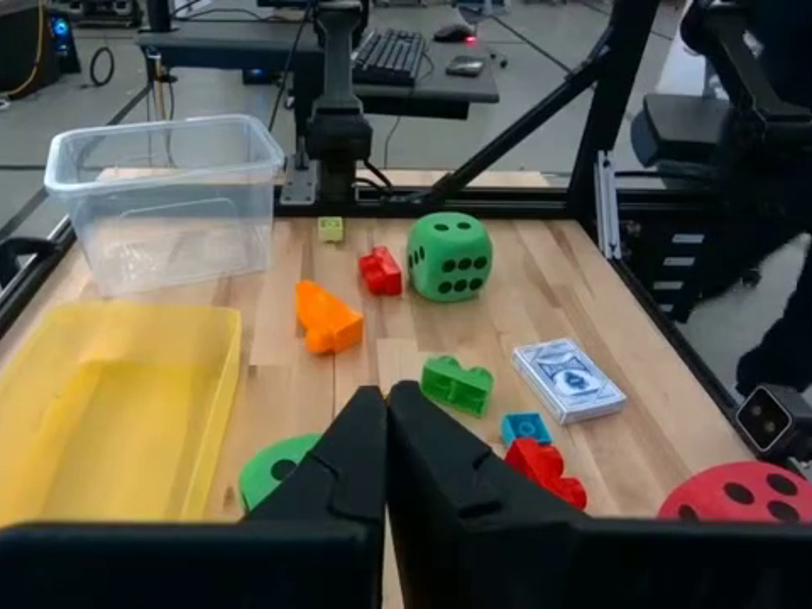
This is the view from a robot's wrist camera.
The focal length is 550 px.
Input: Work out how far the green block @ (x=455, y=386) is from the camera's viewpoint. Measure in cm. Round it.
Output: 50 centimetres
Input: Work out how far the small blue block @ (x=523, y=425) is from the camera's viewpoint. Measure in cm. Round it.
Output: 46 centimetres
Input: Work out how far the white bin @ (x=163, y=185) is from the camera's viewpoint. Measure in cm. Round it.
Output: 58 centimetres
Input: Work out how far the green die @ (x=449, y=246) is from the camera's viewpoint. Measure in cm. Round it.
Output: 60 centimetres
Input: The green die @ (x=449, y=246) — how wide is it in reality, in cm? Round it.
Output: 9 centimetres
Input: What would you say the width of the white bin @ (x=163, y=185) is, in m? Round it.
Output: 0.22 metres
